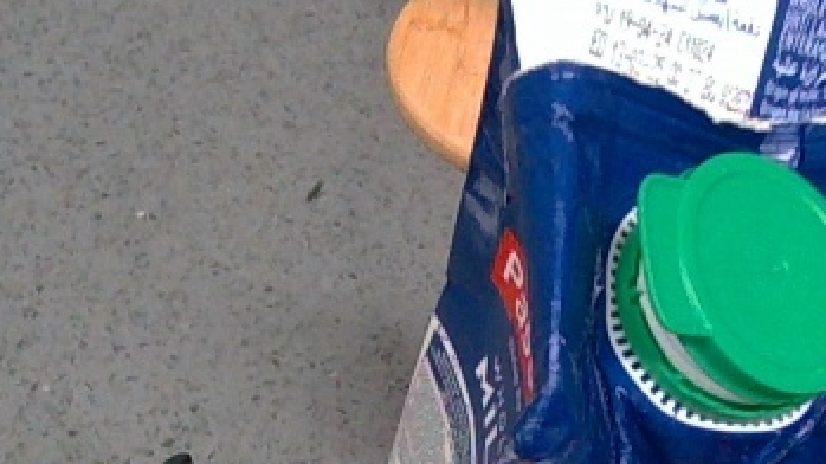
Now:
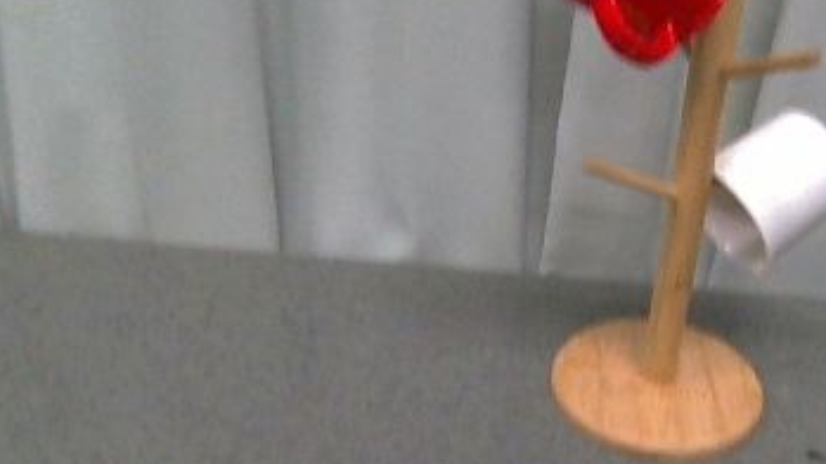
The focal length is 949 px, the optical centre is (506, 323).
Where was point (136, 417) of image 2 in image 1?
out of view
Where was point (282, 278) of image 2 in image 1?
out of view
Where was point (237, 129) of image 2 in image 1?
out of view
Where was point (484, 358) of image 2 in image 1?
out of view
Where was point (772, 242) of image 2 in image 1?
out of view
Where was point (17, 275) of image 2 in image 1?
out of view
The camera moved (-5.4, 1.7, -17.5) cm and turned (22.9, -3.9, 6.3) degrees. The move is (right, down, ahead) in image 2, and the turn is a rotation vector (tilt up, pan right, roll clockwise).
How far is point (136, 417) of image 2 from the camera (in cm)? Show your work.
Same point in image 1: out of view, so can't triangulate
Estimated depth ≈ 55.0 cm
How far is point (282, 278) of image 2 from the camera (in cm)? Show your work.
Same point in image 1: out of view, so can't triangulate
Estimated depth ≈ 69.1 cm
